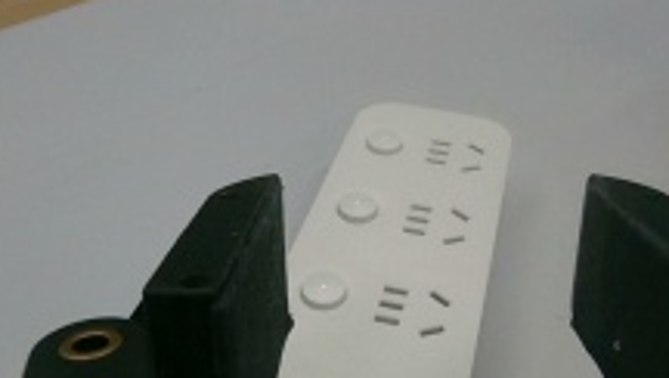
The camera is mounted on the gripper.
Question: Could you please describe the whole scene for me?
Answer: A white power strip with three visible sets of outlets, each beside a button, lies on a plain pale grey surface. Two black gripper fingers reach in from the lower left and the right, on either side of the strip. A small patch of tan shows in the top left corner.

Question: Which is nearer in depth, the point at [199, 274] or the point at [57, 255]?
Answer: point at [199, 274]

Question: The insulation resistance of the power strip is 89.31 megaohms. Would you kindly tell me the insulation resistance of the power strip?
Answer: 89.31 megaohms

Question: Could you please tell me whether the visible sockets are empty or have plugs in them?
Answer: They are empty.

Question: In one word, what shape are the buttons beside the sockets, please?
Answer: Round

